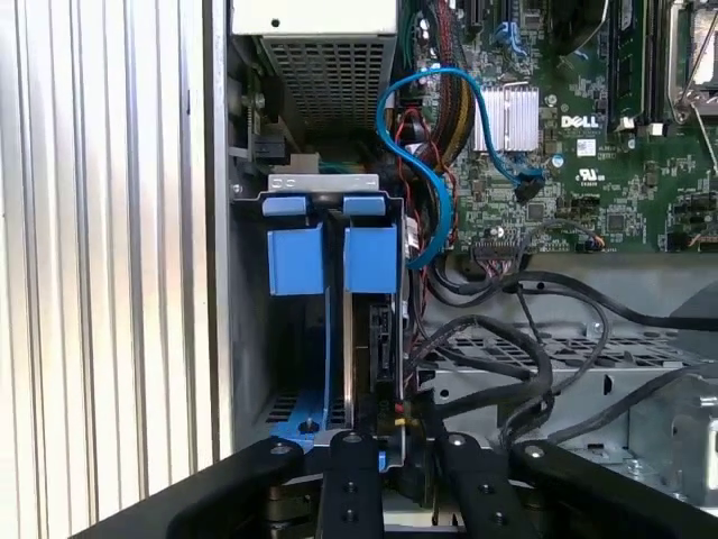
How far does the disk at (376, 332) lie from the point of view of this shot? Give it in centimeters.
It's about 18.4 centimeters away.
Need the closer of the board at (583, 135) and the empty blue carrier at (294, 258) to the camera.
The closer one is the empty blue carrier.
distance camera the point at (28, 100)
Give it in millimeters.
Its depth is about 324 millimeters.
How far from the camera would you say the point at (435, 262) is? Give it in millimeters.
Its depth is about 315 millimeters.
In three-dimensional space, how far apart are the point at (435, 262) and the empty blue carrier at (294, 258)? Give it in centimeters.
15.9 centimeters
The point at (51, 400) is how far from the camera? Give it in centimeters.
I'd say 33.3 centimeters.
